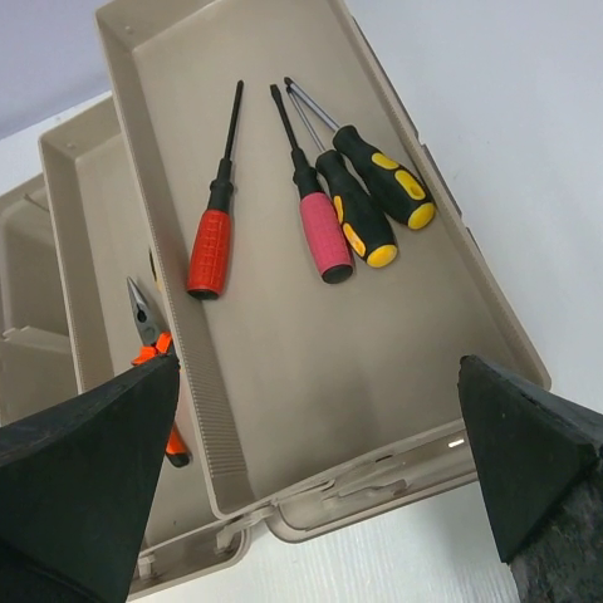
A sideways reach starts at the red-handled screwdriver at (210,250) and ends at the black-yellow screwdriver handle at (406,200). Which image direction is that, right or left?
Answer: right
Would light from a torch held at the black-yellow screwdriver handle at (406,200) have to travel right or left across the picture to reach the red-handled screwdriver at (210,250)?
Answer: left
